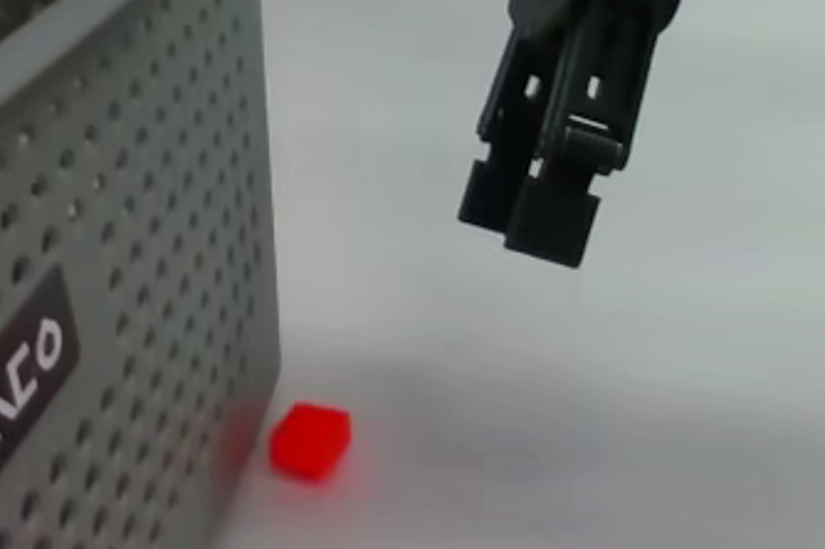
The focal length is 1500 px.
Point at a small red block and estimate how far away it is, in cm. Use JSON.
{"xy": [307, 446], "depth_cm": 38.7}
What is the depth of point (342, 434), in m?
0.393
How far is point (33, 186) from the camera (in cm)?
25.8
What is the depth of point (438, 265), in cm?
48.3
